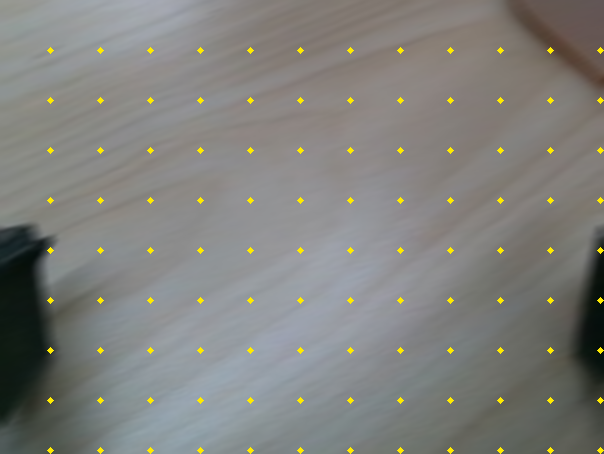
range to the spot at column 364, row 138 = 12 centimeters
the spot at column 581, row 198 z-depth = 12 centimeters
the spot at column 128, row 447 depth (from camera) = 9 centimeters
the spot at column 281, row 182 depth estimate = 11 centimeters
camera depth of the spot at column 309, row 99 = 12 centimeters
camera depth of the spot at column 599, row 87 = 13 centimeters
